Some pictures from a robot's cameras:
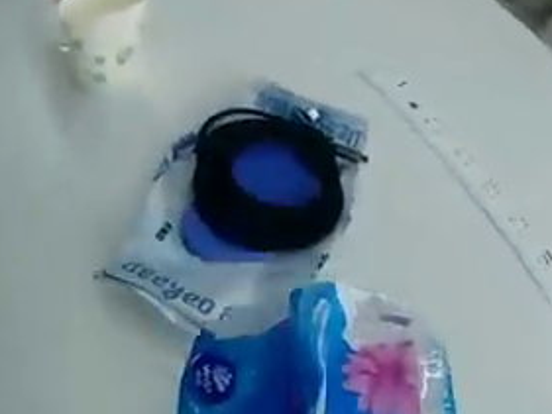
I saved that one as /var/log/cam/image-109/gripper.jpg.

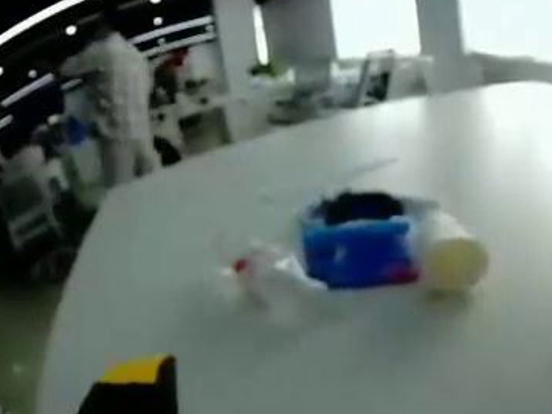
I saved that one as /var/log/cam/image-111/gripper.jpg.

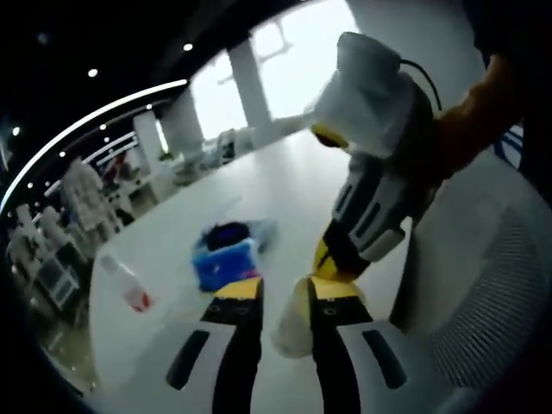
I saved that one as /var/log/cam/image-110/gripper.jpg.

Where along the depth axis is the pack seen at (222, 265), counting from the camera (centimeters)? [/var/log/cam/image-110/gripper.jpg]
32.5cm from the camera.
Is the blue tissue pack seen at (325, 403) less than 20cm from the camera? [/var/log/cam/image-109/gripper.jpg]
Yes.
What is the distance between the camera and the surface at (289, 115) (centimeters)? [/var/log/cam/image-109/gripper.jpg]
Roughly 32.1cm from the viewpoint.
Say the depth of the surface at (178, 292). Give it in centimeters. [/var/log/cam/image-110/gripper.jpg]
About 31.2cm from the camera.
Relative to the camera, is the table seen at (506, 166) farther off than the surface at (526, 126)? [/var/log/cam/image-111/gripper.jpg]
No.
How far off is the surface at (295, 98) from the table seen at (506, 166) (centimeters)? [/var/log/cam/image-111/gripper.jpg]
About 272.4cm, straight-line.
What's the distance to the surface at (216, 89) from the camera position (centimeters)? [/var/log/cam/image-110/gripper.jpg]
I'd estimate 314.0cm.
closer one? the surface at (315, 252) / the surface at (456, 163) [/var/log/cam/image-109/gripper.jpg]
The surface at (315, 252) is closer.
